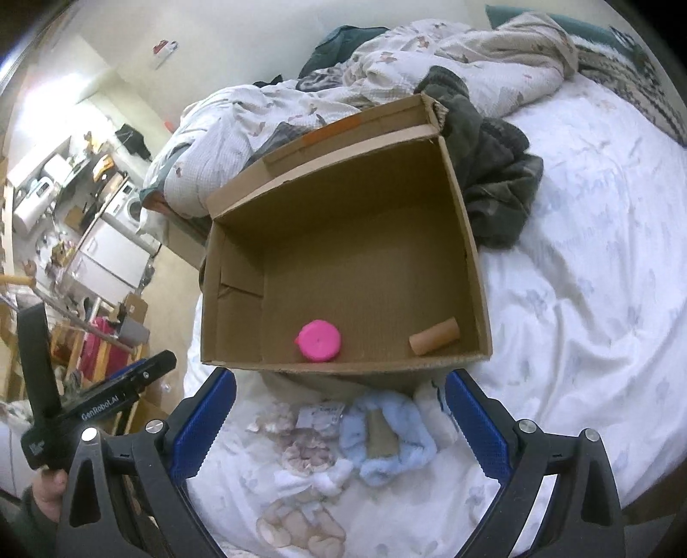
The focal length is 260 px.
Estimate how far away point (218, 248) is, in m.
0.303
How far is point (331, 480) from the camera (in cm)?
20.3
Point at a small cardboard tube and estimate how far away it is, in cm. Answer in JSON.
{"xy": [434, 337], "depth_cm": 24.1}
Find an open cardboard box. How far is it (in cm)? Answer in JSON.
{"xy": [467, 240], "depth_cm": 16.8}
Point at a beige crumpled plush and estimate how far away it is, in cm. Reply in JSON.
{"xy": [307, 447], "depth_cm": 23.2}
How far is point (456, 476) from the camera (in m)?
0.176
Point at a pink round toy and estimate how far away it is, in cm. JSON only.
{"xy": [320, 341], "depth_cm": 27.7}
